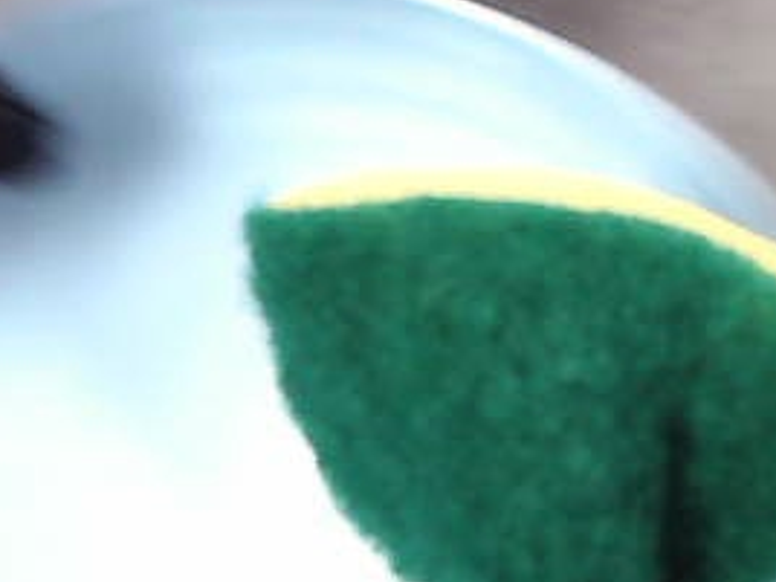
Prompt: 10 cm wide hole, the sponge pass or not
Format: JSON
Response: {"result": true}

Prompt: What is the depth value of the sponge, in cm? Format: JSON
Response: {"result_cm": 12.5}

